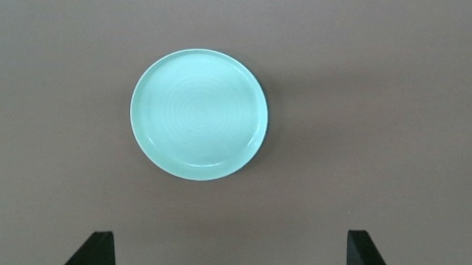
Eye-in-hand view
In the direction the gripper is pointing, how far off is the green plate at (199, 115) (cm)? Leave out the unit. 38.5
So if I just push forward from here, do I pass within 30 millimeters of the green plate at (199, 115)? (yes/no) No.
